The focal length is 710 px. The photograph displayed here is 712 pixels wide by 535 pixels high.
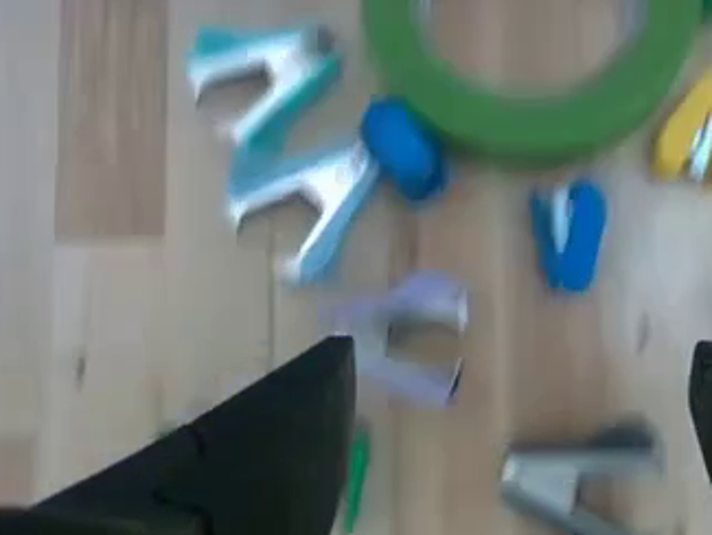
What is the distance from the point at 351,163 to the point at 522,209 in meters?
0.07

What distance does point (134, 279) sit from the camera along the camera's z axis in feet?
0.96

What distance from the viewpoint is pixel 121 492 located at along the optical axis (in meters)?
0.07

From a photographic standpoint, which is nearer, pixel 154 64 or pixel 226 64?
pixel 226 64

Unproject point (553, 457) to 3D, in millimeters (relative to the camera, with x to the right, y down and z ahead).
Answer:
(67, 64, 236)

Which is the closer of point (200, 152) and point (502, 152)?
point (502, 152)

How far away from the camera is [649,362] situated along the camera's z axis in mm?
245

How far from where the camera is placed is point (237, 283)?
0.925 ft

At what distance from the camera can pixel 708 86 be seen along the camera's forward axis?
0.758 feet

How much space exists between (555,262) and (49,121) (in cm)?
20.9

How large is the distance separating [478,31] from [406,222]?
0.259ft

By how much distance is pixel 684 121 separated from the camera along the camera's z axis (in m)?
0.23

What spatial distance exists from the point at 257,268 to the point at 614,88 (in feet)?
0.48

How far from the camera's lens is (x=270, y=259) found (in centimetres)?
28.0

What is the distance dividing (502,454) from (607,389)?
45 millimetres

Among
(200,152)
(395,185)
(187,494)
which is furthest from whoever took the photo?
(200,152)

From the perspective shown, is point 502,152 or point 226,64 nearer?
point 502,152

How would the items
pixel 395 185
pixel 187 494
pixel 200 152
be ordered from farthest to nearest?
pixel 200 152 > pixel 395 185 > pixel 187 494

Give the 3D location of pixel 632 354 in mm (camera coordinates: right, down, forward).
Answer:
(100, 31, 247)

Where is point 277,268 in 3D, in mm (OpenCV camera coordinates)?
(-29, 0, 279)

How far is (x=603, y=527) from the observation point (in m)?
0.23

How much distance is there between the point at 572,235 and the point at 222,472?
0.637 feet

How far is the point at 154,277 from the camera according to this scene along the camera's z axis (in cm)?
29.0
